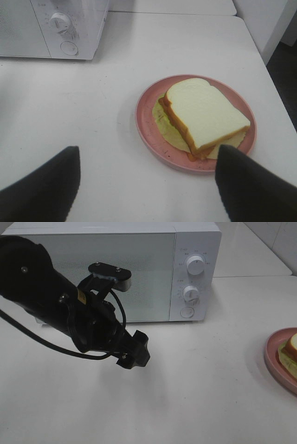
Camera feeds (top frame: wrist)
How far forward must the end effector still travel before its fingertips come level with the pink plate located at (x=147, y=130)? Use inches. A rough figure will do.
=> About 10 in
